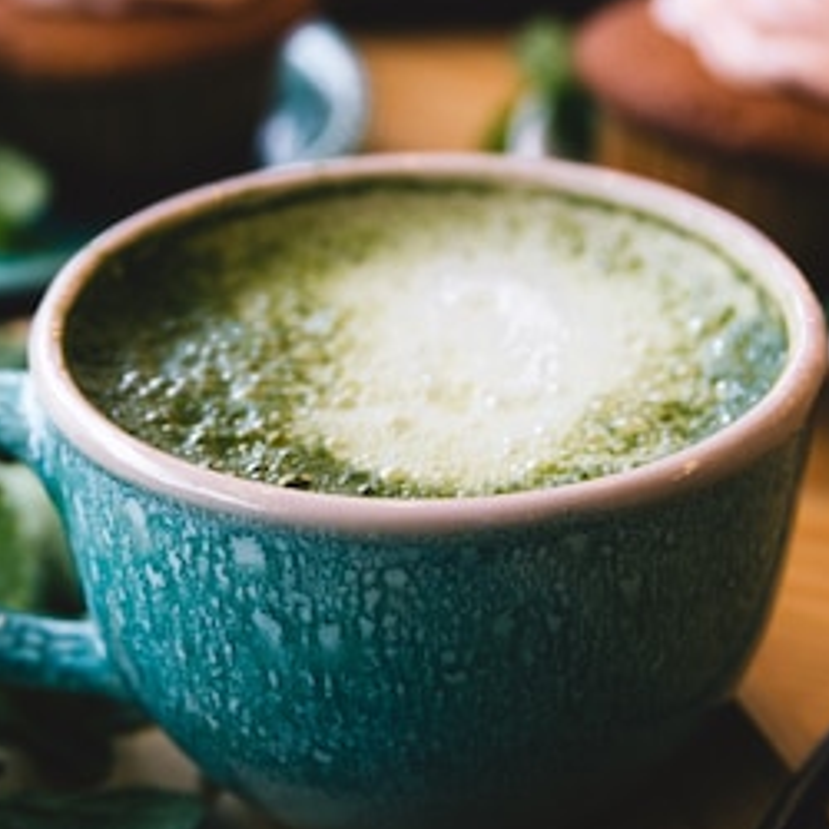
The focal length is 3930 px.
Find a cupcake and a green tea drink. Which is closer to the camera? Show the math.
Cupcake: pixel (800, 87), depth ≈ 63.0 cm
Green tea drink: pixel (426, 336), depth ≈ 49.6 cm
Comparison: 49.6 < 63.0
Closer to the camera: green tea drink
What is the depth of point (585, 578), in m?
0.453
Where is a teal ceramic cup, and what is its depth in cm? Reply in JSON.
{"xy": [369, 585], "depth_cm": 45.0}
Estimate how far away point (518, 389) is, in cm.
48.3
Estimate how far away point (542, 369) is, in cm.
48.7
